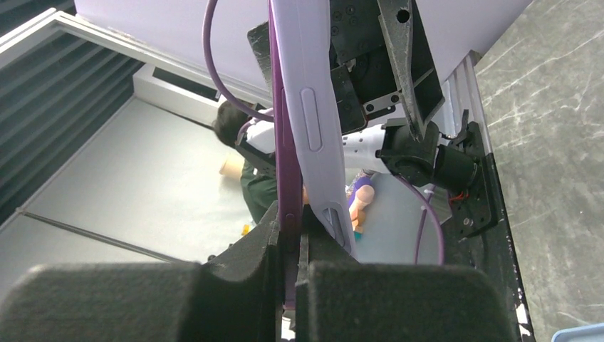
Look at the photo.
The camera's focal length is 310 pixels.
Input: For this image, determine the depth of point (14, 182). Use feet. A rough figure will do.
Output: 8 feet
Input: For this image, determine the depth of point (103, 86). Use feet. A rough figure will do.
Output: 10 feet
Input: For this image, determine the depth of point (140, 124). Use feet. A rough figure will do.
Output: 11 feet
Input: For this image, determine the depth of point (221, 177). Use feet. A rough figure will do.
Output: 10 feet
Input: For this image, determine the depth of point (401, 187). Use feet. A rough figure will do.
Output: 2 feet
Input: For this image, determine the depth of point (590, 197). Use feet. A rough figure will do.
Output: 1 foot
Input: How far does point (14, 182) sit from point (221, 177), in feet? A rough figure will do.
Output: 5 feet
